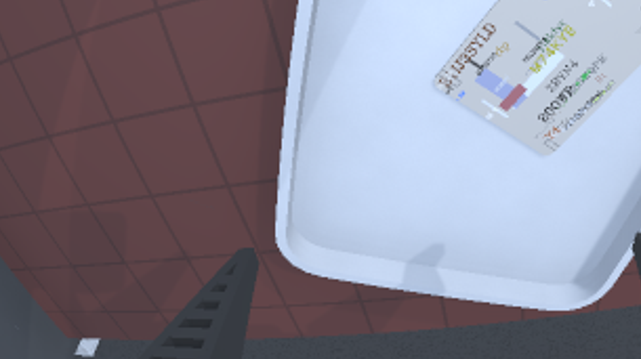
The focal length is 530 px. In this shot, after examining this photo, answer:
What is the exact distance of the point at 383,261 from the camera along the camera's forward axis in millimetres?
229

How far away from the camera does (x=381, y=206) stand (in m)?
0.21

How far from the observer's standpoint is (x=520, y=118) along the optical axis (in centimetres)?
17.6

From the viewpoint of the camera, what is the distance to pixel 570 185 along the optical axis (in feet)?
0.62

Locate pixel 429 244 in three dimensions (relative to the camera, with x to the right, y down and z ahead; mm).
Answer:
(46, 28, 221)

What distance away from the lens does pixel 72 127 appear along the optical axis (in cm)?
21.6

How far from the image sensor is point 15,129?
0.729ft

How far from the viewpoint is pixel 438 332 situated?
5.577 feet

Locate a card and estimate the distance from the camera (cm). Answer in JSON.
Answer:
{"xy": [572, 26], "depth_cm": 15.1}

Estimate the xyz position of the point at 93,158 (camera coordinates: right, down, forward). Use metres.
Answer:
(-0.102, -0.010, 0.225)

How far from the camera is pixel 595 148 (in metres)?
0.18
